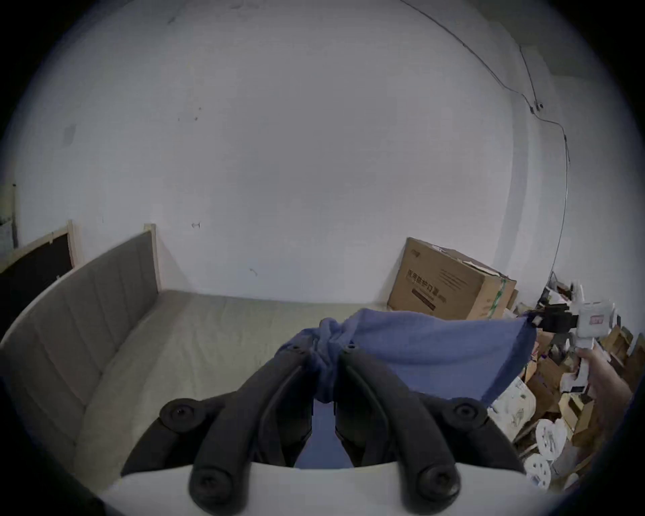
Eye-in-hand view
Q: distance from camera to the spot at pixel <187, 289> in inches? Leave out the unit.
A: 36.2
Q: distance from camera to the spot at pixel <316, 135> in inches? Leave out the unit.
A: 32.4
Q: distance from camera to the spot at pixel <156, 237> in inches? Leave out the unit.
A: 30.5
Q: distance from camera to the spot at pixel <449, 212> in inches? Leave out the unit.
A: 46.7
